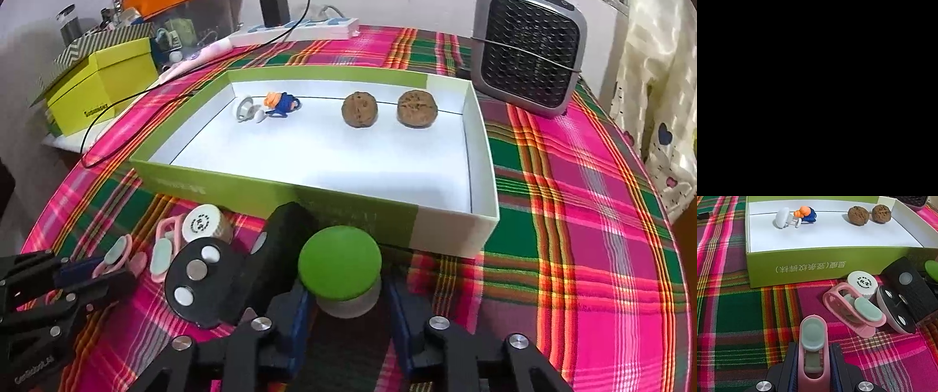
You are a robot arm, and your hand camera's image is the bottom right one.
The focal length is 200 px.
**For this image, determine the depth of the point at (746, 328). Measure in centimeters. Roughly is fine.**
13 cm

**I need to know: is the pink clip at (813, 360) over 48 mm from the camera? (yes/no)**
yes

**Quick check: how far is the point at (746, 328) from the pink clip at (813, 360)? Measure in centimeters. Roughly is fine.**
6 cm

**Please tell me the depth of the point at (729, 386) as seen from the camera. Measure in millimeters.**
104 mm

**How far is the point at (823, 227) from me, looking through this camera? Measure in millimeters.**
241 mm

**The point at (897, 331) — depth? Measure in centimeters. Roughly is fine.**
14 cm

